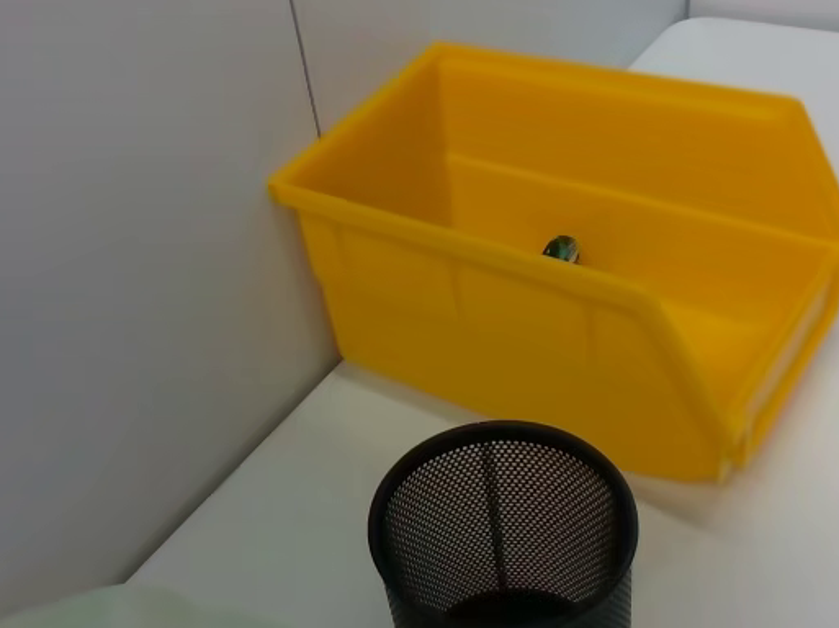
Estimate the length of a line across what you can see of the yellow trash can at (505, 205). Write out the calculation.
Actual span ~ 24.5 cm
Endpoints: (324, 134), (826, 332)
Apparent span = sqrt((826 - 324)**2 + (332 - 134)**2) = 540 px
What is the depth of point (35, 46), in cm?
34.4
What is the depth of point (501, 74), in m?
0.50
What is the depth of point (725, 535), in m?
0.42
